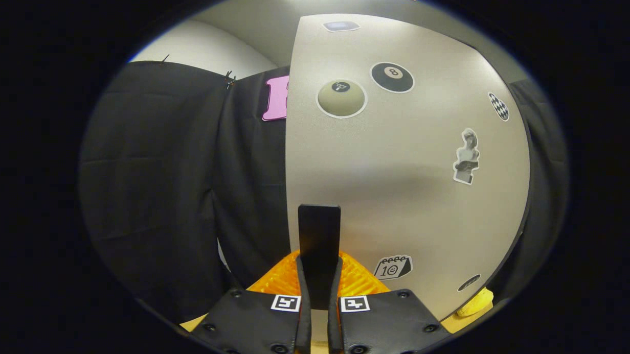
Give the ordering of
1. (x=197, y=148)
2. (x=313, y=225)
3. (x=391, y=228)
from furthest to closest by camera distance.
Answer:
(x=197, y=148), (x=391, y=228), (x=313, y=225)

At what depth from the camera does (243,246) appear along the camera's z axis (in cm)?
55.0

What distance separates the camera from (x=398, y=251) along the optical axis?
136mm

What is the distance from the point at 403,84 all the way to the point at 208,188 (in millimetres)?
703

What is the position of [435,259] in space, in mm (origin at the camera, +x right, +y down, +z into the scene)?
(136, 104, 125)

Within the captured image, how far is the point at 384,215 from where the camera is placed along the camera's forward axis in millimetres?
138

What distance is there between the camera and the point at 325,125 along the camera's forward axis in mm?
149

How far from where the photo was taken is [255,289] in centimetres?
7.2

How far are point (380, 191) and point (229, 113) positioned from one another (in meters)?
0.684

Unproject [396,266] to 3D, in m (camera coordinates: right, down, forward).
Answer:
(0.089, 0.111, 0.137)

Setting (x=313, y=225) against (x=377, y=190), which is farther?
(x=377, y=190)

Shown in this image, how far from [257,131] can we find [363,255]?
57.0 centimetres

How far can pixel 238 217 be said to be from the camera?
56.2 cm

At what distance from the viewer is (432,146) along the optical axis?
0.419ft

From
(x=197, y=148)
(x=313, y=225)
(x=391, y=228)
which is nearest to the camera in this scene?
(x=313, y=225)

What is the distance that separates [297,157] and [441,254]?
0.660ft

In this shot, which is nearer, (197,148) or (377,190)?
(377,190)

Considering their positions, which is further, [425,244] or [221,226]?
[221,226]

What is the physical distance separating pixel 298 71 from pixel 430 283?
33.8 centimetres

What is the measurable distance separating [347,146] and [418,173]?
0.073 metres

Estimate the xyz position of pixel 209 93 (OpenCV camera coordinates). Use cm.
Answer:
(-46.4, -42.2, 51.4)

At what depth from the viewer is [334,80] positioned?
0.147 m

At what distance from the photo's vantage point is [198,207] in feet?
1.688
